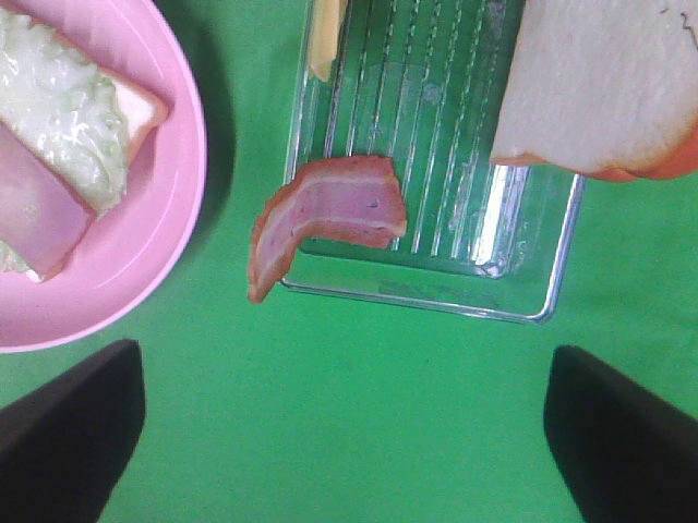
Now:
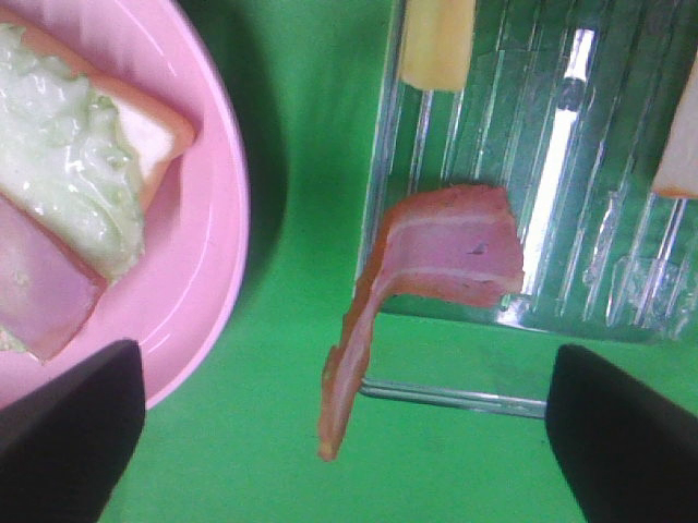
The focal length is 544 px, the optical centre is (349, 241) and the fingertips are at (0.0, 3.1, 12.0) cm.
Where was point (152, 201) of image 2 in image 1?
[135, 156]
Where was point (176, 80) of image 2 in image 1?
[157, 72]
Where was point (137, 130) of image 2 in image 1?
[128, 102]
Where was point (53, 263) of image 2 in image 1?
[57, 197]
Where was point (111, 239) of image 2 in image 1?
[103, 182]
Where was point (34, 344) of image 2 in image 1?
[34, 262]
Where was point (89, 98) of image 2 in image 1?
[96, 78]
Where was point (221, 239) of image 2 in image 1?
[183, 192]
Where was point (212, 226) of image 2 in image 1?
[177, 182]
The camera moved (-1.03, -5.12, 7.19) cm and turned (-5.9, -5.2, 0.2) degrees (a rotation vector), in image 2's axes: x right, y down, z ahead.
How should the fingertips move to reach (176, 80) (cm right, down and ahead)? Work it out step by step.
Same point in image 1: (157, 72)
Lens distortion: small
Without the rotation = (157, 72) rotated by (5.9, 5.2, -0.2) degrees = (204, 15)
Disparity in y = 15 - 80 = -65 px
Pixels from centre = 15 - 241 = -226 px
Depth = (focal length * move down - pixels from centre * move ahead) / disparity = (544 * (-5.12) - (-226) * 7.19) / (-65) = (-2785.28 - (-1624.94)) / (-65) = -1160.34 / (-65) = 17.9 cm
Right of the camera = (x - centre x) * depth / focal length = (176 - 349) * 17.9 / 544 = -5.7 cm
Down from the camera = (y - centre y) * depth / focal length = (80 - 241) * 17.9 / 544 = -5.3 cm
From the fingertips = (right, down, depth) - fingertips = (-5.7, -5.3, 17.9) - (0.0, 3.1, 12.0) = (-5.7, -8.4, 5.9) cm
Would the fingertips close on that exact spot? no
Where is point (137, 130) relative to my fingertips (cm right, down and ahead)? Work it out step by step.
Same point in image 1: (128, 102)
Lens distortion: small
Without the rotation = (128, 102) rotated by (5.9, 5.2, -0.2) degrees = (177, 47)
Disparity in y = 47 - 130 = -83 px
Pixels from centre = 47 - 241 = -194 px
Depth = (focal length * move down - pixels from centre * move ahead) / disparity = (544 * (-5.12) - (-194) * 7.19) / (-83) = (-2785.28 - (-1394.86)) / (-83) = -1390.42 / (-83) = 16.8 cm
Right of the camera = (x - centre x) * depth / focal length = (137 - 349) * 16.8 / 544 = -6.5 cm
Down from the camera = (y - centre y) * depth / focal length = (130 - 241) * 16.8 / 544 = -3.4 cm
From the fingertips = (right, down, depth) - fingertips = (-6.5, -3.4, 16.8) - (0.0, 3.1, 12.0) = (-6.5, -6.5, 4.8) cm
Would the fingertips close on that exact spot? no
